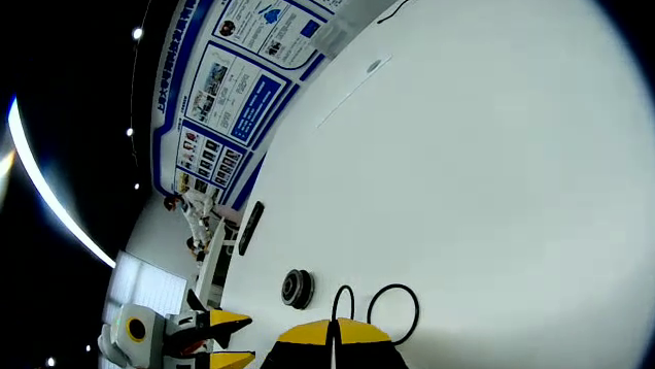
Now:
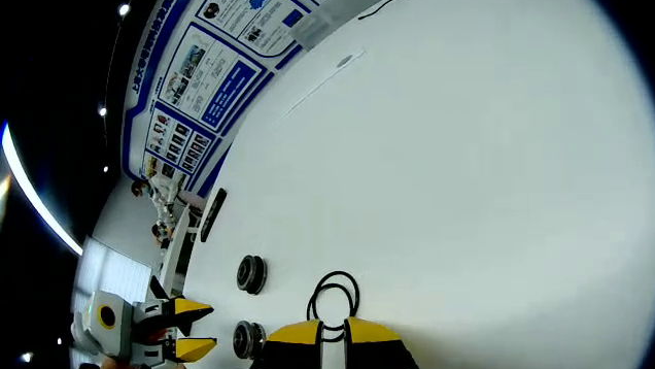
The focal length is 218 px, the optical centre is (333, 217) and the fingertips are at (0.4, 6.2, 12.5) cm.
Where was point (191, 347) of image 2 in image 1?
[226, 361]
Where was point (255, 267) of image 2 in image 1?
[303, 282]
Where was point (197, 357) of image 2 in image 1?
out of view
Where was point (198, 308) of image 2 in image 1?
[235, 320]
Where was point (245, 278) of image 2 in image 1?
[292, 293]
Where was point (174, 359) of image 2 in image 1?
out of view
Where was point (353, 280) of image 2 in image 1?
[412, 293]
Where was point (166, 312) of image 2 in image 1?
[200, 324]
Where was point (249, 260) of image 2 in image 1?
[295, 274]
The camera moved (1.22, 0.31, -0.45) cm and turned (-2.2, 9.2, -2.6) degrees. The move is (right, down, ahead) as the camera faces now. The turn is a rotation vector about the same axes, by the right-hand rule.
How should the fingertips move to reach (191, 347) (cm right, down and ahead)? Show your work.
Match in image 1: (226, 361)
Lens distortion: too large to triangulate
Depth by eye ≈ 15.1 cm
Right of the camera ≈ -14.0 cm
Down from the camera ≈ 12.8 cm
Offset = (right, down, depth) - fingertips = (-14.0, 12.8, 15.1) - (0.4, 6.2, 12.5) = (-14.4, 6.6, 2.6) cm
Is that point where the fingertips would close? no
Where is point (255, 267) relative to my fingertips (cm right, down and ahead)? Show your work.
Match in image 1: (303, 282)
Lens distortion: small
Without the rotation = (303, 282) rotated by (2.2, -9.2, 2.6) degrees = (264, 273)
Shift in x = 264 - 255 = 9 px, too small to triangulate
Depth by eye ≈ 21.9 cm
Right of the camera ≈ -8.4 cm
Down from the camera ≈ 5.4 cm
Offset = (right, down, depth) - fingertips = (-8.4, 5.4, 21.9) - (0.4, 6.2, 12.5) = (-8.8, -0.8, 9.4) cm
Is that point where the fingertips would close? no
